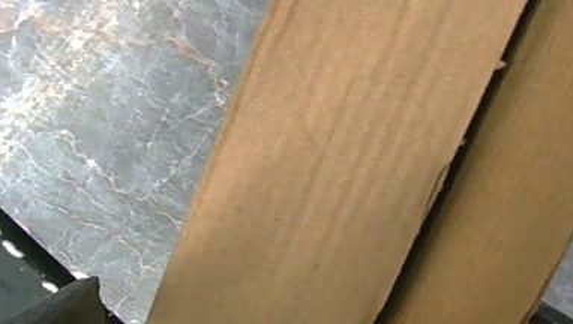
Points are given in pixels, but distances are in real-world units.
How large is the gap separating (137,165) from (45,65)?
1.89 inches

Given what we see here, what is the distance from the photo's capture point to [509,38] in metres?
0.139

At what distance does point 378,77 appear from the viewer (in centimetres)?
14.2

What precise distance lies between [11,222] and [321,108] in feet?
0.515

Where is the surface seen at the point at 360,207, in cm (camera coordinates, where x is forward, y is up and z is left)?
(14.1, -1.0, -1.6)

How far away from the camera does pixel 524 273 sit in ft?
0.369

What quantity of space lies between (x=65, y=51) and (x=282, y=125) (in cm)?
13.2

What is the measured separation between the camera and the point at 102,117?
239mm

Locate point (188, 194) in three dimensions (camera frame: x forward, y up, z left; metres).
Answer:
(0.241, -0.012, 0.036)

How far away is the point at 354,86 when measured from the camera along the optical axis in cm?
14.2

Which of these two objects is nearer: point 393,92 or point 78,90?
point 393,92

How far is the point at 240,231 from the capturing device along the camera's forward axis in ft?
0.436

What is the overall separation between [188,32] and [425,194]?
126 mm

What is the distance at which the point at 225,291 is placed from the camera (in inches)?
5.30

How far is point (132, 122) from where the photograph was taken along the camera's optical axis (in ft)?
0.783

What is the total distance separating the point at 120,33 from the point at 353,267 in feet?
0.467

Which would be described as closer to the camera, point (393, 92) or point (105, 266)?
point (393, 92)

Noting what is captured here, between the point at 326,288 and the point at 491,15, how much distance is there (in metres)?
0.067

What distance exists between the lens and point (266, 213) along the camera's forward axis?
5.22 inches

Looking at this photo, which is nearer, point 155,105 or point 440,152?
point 440,152

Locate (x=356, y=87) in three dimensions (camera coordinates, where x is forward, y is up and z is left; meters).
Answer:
(0.142, 0.016, -0.015)
